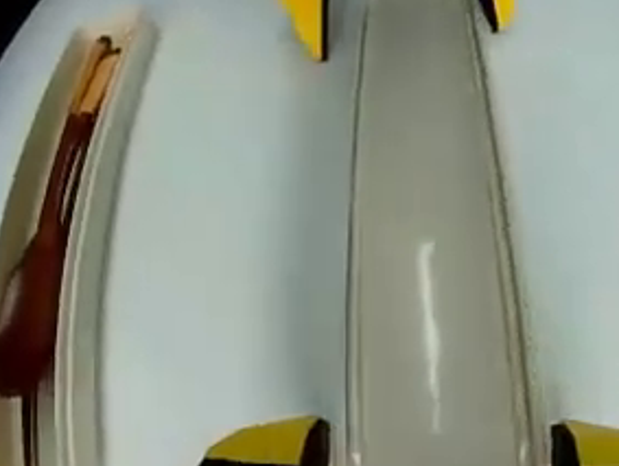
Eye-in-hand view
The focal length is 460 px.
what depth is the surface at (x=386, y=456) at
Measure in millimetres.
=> 116
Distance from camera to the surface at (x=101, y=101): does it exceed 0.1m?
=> yes
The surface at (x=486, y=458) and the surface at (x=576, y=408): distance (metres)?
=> 0.031
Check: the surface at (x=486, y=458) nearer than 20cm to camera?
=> yes
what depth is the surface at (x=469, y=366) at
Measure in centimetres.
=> 12.0
